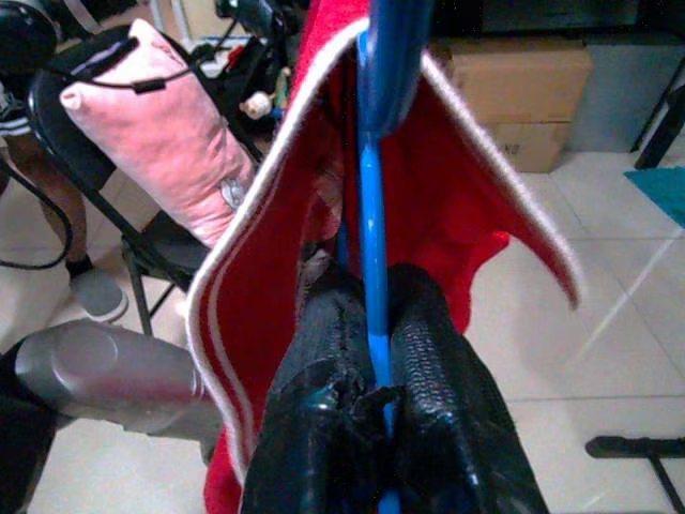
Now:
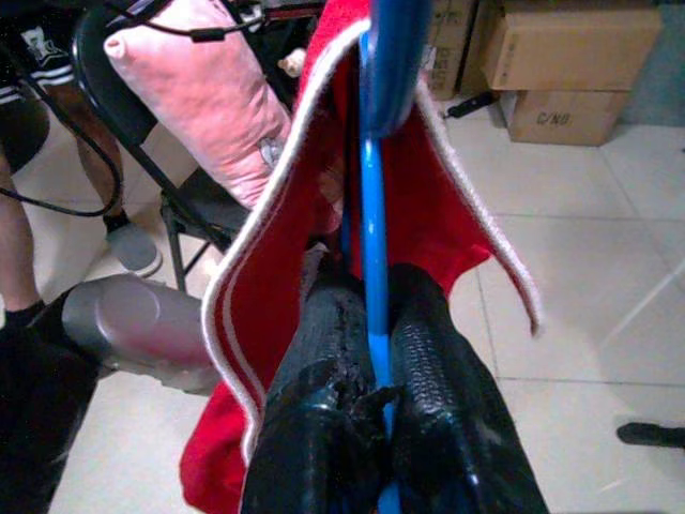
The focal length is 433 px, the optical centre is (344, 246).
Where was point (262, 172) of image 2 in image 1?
[224, 212]
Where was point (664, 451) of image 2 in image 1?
[631, 462]
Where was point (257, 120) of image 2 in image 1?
[216, 162]
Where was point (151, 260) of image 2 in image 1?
[116, 304]
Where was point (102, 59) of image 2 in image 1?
[58, 110]
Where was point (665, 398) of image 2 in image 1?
[628, 410]
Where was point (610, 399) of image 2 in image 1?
[577, 415]
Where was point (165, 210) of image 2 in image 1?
[127, 254]
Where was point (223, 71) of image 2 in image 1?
[180, 117]
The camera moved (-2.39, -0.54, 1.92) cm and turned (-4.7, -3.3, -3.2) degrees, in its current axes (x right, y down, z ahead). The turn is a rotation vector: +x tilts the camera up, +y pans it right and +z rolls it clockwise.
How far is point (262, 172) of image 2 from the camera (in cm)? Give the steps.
In image 1: (224, 212)
Lens distortion: small
Without the rotation = (224, 212) rotated by (4.7, 3.3, 3.2) degrees = (252, 171)
Parallax in x = 252 − 262 = -10 px
Pixels from centre = 252 − 344 = -92 px
Depth = (focal length × move right − pixels from centre × move ahead) ÷ parallax = (433 × (-2.39) − (-92) × 1.92) ÷ (-10) = (-1034.87 − (-176.64)) ÷ (-10) = -858.23 ÷ (-10) = 85.8 cm
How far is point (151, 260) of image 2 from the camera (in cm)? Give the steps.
In image 1: (116, 304)
Lens distortion: small
Without the rotation = (116, 304) rotated by (4.7, 3.3, 3.2) degrees = (146, 255)
Parallax in x = 146 − 151 = -5 px, too small to triangulate
Estimated depth ≈ 119.4 cm
